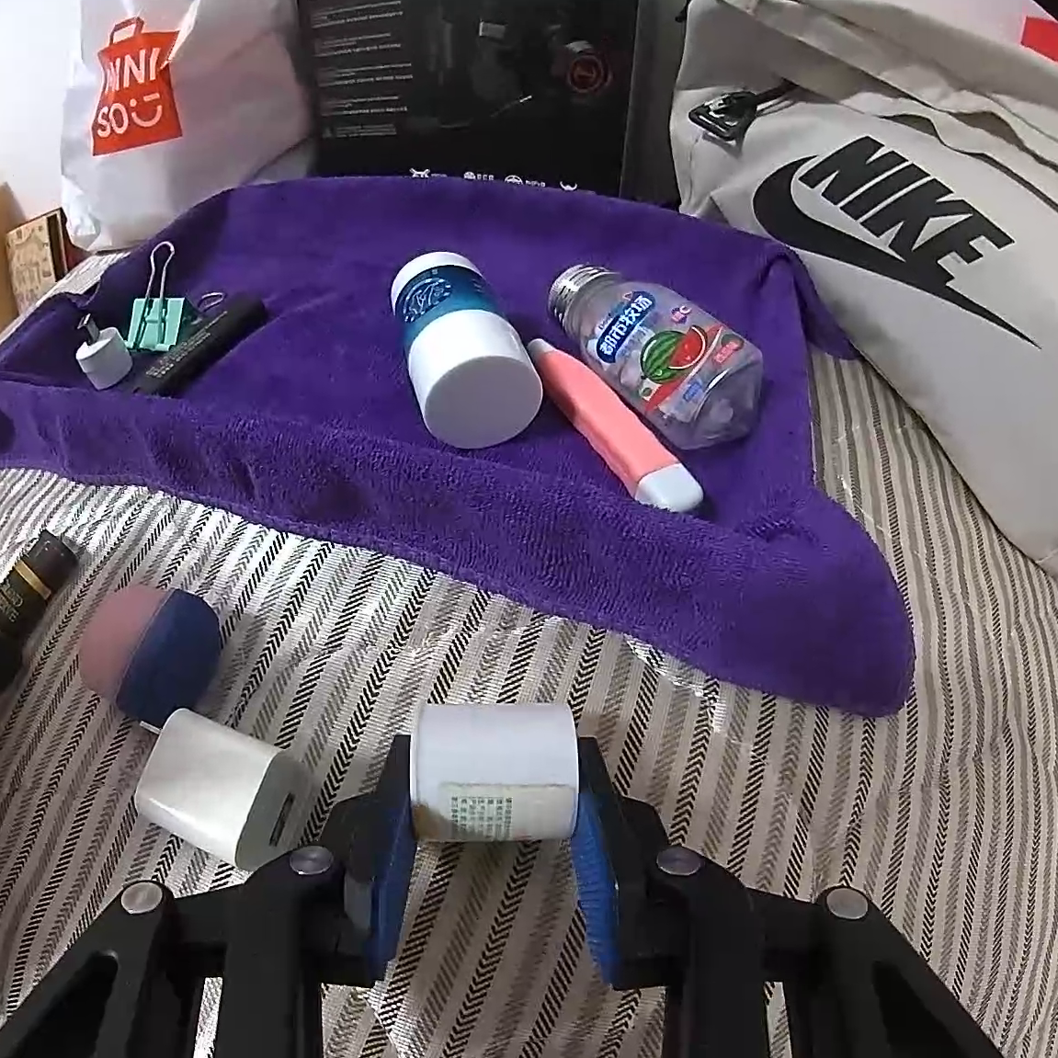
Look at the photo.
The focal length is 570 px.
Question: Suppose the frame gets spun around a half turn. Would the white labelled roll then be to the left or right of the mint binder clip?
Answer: Left.

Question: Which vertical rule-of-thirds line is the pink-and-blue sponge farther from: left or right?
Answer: Right.

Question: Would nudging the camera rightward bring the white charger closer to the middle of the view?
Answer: No.

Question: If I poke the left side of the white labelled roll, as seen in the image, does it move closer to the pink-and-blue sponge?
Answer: No.

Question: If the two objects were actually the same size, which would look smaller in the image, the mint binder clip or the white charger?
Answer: The mint binder clip.

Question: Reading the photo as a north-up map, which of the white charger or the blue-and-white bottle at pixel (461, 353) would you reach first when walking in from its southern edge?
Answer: The white charger.

